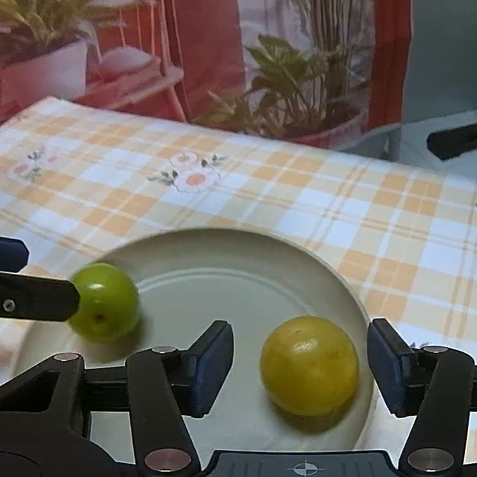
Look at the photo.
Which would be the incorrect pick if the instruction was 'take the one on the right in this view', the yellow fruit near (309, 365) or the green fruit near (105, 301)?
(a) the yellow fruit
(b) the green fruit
b
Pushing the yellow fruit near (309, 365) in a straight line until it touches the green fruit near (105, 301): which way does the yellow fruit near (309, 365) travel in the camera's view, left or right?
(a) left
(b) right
a
